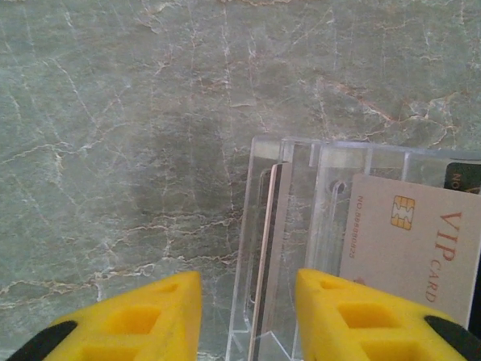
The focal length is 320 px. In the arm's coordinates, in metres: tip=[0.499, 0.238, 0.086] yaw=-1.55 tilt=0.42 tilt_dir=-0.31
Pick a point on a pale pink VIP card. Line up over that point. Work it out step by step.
Pale pink VIP card: pixel (414, 236)
Going straight down, the gripper lands at: (229, 229)
Gap right in the picture: about 0.062 m
Gap up in the picture: about 0.008 m (measured in the arm's xy plane; from this camera angle, the point appears below the landing spot)
Picture right, in the arm's axes = (cos(yaw), sin(yaw)) = (cos(-1.55), sin(-1.55)) = (0.021, -1.000)
Picture up, in the arm's axes = (-sin(yaw), cos(yaw)) = (1.000, 0.021)
Move = gap right * picture right + gap up * picture up = 0.062 * (0.021, -1.000) + 0.008 * (1.000, 0.021) = (0.009, -0.062) m
Goal = tip + move = (0.499, 0.238) + (0.009, -0.062) = (0.508, 0.176) m
Distance to move = sqrt(0.009^2 + (-0.062)^2) = 0.063 m
Lined up before the move (within 0.02 m)? 0.063 >= 0.02, so no
